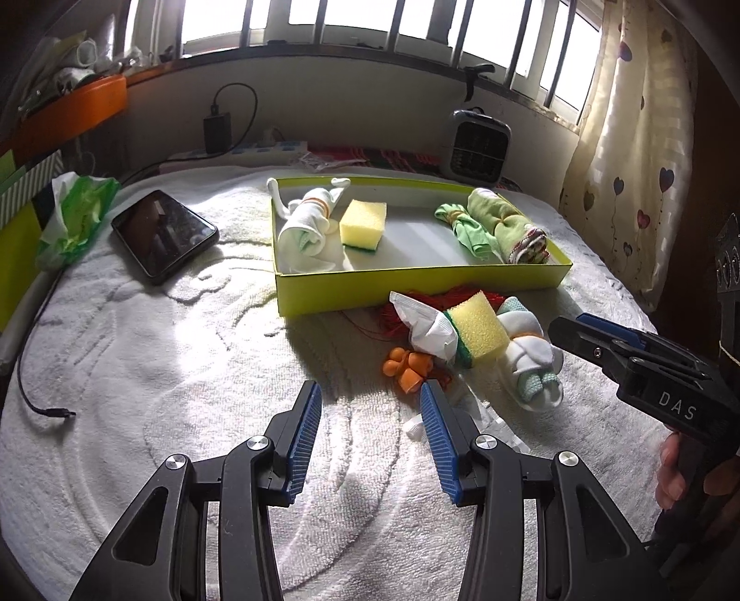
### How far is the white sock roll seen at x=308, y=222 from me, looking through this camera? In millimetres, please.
It's about 188 millimetres away.

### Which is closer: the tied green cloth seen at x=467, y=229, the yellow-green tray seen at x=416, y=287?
The yellow-green tray.

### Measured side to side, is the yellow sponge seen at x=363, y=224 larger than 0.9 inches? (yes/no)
yes

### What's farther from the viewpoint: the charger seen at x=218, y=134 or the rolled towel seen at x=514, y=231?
My answer is the charger.

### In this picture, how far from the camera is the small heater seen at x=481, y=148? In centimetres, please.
39.1 centimetres.

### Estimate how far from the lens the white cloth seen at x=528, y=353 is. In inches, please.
It's about 6.1 inches away.

